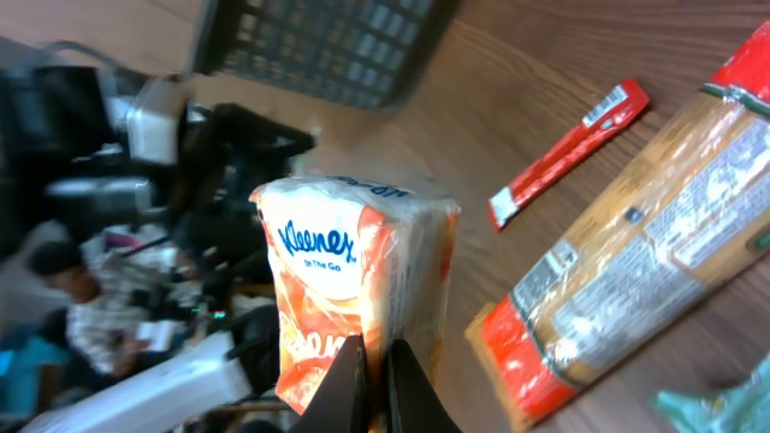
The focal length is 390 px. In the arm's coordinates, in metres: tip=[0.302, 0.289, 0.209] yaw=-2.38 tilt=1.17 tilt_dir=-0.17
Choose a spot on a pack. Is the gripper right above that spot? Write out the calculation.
Pack: pixel (350, 277)
Going straight down, the gripper lands at: (708, 371)
Error right in the image: about 0.004 m
Error up in the image: about 0.017 m
Image right, in the arm's axes = (cos(yaw), sin(yaw)) = (cos(-2.38), sin(-2.38)) = (-0.724, -0.690)
Image up, in the arm's axes = (-sin(yaw), cos(yaw)) = (0.690, -0.724)
Move = error right * image right + error up * image up = 0.004 * (-0.724, -0.690) + 0.017 * (0.690, -0.724) = (0.009, -0.015) m
Target = tip + move = (0.302, 0.289) + (0.009, -0.015) = (0.311, 0.274) m
Distance to move = sqrt(0.009^2 + (-0.015)^2) = 0.017 m
Lined up (within 0.02 m)? 0.017 < 0.02, so yes
